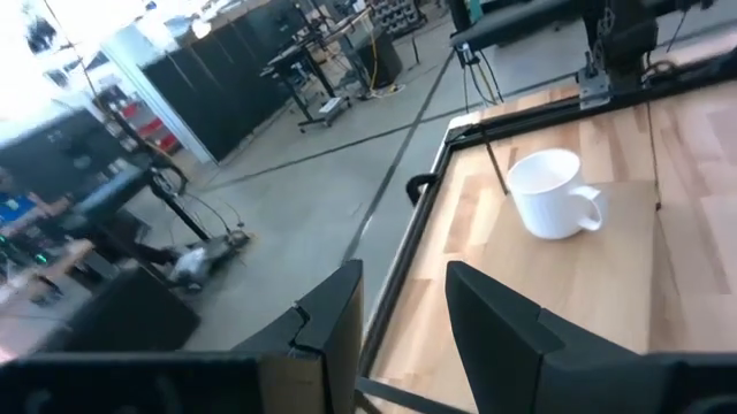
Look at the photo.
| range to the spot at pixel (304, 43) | 170.7 in |
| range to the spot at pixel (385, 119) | 145.0 in |
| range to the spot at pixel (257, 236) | 125.5 in |
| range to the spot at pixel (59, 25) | 162.0 in |
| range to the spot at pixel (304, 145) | 171.2 in |
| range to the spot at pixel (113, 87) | 179.3 in |
